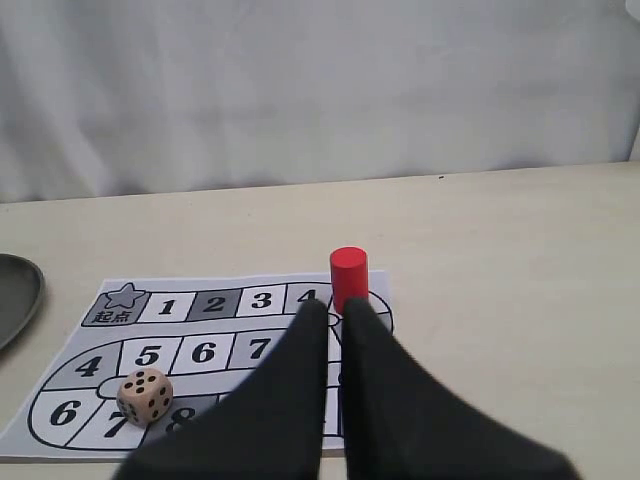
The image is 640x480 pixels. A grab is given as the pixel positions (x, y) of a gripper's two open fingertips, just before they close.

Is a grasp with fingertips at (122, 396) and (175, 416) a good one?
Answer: Yes

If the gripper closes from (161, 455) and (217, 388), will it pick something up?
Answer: No

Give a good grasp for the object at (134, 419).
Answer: [[116, 439], [172, 375]]

